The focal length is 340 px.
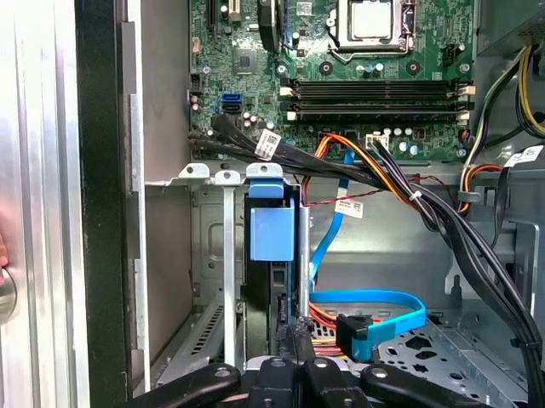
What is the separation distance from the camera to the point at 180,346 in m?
0.231

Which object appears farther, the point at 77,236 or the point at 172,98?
the point at 77,236

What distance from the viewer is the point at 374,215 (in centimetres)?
31.8

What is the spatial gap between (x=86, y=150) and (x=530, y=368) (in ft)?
0.831

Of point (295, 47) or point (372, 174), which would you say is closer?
point (372, 174)

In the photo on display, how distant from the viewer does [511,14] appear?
9.83 inches

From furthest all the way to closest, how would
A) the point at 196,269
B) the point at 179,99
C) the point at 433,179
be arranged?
the point at 196,269
the point at 433,179
the point at 179,99

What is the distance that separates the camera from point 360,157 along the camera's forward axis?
25.2 cm

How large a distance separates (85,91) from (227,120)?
4.46 inches

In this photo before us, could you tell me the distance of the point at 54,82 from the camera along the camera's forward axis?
32.5cm

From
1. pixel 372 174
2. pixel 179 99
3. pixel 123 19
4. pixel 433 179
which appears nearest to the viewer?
pixel 123 19

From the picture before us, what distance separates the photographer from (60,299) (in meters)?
0.343

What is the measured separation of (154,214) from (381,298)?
0.514 feet

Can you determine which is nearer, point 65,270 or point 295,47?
point 295,47

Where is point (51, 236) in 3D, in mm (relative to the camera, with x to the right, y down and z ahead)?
(-222, 28, 337)

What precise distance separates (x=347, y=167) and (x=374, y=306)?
0.493 feet

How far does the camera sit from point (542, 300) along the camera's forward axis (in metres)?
0.196

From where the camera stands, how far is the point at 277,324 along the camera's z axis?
0.173m

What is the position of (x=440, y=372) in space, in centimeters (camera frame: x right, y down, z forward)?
(11.6, 11.3, 22.9)

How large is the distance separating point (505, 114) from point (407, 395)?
28.9cm

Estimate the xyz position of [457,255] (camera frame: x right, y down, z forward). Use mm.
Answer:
(117, 29, 210)

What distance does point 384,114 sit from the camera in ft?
0.878

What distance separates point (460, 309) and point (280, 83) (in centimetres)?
26.3
